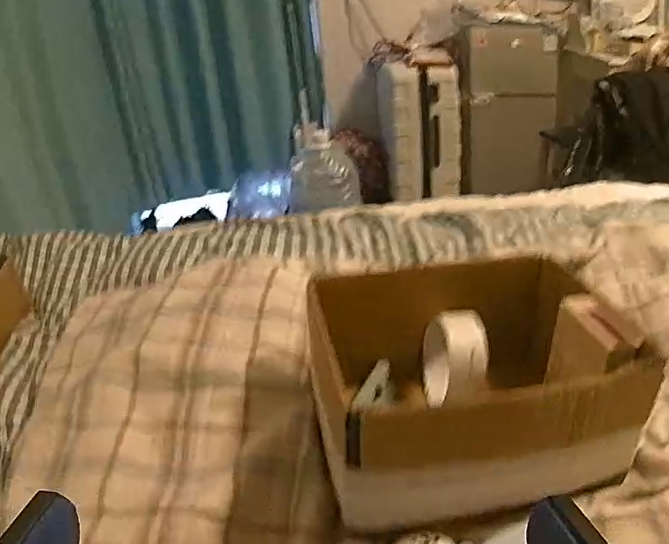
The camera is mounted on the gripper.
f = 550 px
Looking through the camera, the surface at [277, 81] is about 8 ft away.
The z-distance from the camera to the surface at [112, 84] is 7 ft.
From where the picture was taken, the surface at [389, 150] is about 7 ft away.
The depth of the surface at [211, 203] is 8 ft.
Seen from the camera, the surface at [436, 168] lies at a depth of 7 ft.
Measured from the camera, the surface at [265, 174] is 8 ft away.
